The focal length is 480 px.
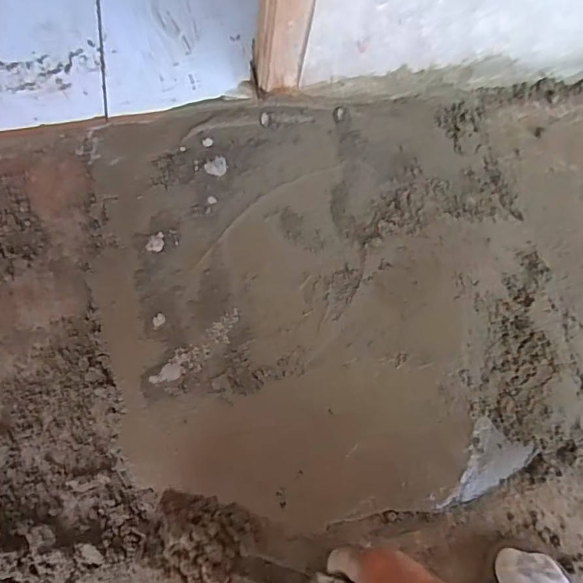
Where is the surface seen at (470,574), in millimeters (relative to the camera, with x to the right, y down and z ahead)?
(209, 339, 579)

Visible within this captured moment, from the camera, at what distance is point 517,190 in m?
0.787

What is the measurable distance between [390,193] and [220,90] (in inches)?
11.43

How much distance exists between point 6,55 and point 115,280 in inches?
15.75

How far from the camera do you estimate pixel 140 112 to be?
2.330 feet

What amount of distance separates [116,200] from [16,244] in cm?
15.5

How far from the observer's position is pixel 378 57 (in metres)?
0.721

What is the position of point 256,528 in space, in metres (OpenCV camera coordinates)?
(-0.038, 0.248, 0.478)

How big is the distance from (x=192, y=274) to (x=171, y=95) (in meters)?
0.278

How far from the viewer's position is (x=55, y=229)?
65.8 centimetres

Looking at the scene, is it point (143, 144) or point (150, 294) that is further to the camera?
point (143, 144)

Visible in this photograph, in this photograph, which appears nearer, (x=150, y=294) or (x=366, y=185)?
(x=150, y=294)

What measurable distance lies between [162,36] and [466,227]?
1.750 feet

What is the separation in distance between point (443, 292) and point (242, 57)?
0.454 m

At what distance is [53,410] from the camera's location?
574 millimetres

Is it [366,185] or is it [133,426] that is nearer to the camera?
[133,426]

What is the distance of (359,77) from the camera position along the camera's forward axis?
74.6 cm

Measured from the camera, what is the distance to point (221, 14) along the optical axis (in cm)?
78.9

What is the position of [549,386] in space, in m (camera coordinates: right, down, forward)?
(0.322, 0.127, 0.662)

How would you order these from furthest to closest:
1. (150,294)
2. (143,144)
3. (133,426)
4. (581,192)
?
1. (581,192)
2. (143,144)
3. (150,294)
4. (133,426)

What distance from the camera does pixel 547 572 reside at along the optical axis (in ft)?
1.866

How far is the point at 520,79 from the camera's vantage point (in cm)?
83.6

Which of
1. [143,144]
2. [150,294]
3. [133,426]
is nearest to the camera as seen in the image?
[133,426]
